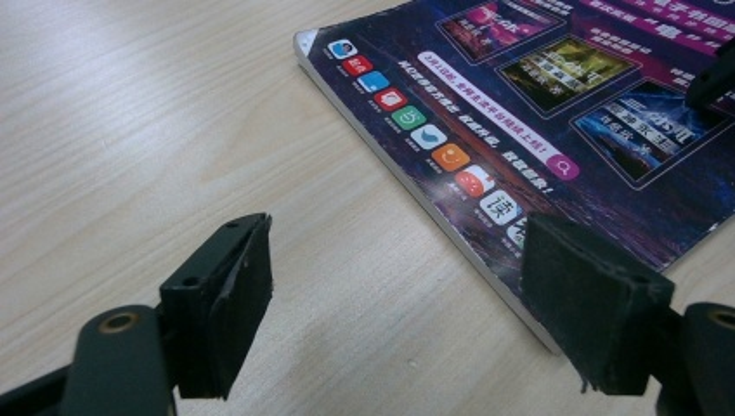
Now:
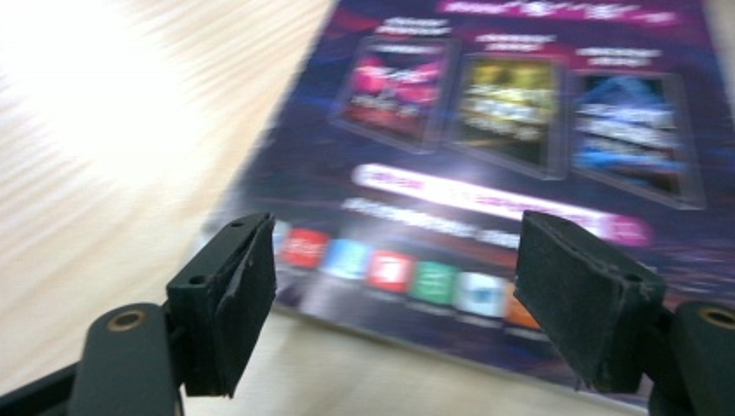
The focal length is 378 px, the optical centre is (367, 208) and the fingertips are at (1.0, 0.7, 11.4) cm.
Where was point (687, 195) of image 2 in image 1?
[640, 180]
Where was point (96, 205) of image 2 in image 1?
[142, 161]
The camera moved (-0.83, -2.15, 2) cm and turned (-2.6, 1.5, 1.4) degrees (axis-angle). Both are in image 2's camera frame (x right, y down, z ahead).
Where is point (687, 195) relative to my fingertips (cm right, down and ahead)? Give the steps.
Same point in image 1: (640, 180)
Lens distortion: small
With the camera's turn undone = (640, 180) rotated by (2.6, -1.5, -1.4) degrees = (626, 157)
Disparity in x = 626 - 687 = -61 px
Pixels from centre = 626 - 367 = 259 px
Depth = (focal length * move right - pixels from centre * move ahead) / disparity = (378 * (-0.83) - 259 * 2) / (-61) = (-313.74 - 518) / (-61) = -831.74 / (-61) = 13.6 cm
Right of the camera ≈ 11.7 cm
Down from the camera ≈ -0.5 cm
Offset = (right, down, depth) - fingertips = (11.7, -0.5, 13.6) - (1.0, 0.7, 11.4) = (10.7, -1.2, 2.2) cm
Between the fingers? no
